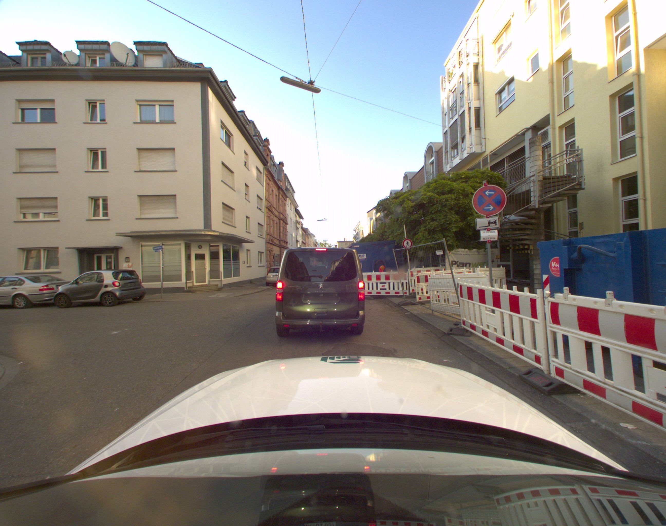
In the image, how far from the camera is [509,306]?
3588 millimetres

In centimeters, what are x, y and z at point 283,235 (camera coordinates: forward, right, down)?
(3623, -788, -375)

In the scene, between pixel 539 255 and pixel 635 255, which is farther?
pixel 539 255

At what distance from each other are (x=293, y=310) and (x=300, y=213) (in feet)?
165

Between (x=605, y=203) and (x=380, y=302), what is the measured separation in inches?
343

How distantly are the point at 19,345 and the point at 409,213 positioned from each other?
13456mm

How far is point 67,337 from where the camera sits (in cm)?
586

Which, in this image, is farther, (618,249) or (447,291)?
(447,291)

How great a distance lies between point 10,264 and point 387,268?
21.0 meters

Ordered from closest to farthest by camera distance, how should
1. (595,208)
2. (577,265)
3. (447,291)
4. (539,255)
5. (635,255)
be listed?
(635,255) → (577,265) → (539,255) → (447,291) → (595,208)

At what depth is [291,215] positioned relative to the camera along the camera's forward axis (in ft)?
147

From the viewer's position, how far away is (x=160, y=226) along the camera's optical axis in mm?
14340

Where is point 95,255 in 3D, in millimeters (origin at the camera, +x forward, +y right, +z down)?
(14661, -14214, -369)

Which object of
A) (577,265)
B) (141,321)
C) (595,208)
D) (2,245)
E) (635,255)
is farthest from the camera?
(2,245)

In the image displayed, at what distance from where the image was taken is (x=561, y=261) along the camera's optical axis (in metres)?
4.00

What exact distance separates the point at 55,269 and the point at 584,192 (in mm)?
26311

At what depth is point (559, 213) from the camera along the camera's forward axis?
10.6 metres

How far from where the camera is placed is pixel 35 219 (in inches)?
573

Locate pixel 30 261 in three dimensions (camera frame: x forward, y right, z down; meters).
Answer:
(14.54, -17.90, 0.02)

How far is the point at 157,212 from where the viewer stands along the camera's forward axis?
1451 cm

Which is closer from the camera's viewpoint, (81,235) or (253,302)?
(253,302)

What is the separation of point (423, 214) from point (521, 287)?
29.8ft

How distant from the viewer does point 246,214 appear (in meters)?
21.0
